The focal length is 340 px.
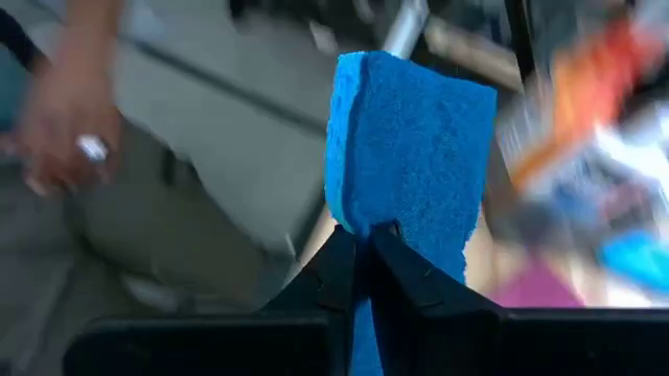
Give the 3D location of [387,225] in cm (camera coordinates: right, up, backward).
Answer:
(1.7, -1.2, -10.2)

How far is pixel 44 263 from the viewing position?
0.413 metres

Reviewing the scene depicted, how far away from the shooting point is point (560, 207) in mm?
315

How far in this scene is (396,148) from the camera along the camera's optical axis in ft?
0.333

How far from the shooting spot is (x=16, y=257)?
1.308ft

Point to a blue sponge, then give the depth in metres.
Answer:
(412, 146), 0.104 metres

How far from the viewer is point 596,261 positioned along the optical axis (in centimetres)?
39.3

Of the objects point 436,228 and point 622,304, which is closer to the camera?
point 436,228

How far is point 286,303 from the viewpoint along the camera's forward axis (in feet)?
0.197

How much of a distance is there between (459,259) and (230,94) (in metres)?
1.680

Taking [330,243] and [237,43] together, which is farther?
[237,43]

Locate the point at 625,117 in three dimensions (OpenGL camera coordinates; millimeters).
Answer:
(242, 57, -277)

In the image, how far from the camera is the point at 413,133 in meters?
0.104

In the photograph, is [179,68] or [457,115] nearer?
[457,115]

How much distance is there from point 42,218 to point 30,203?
25mm

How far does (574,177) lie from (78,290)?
21.95 inches

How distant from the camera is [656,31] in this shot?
0.264 metres

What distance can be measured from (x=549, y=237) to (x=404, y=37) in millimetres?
309
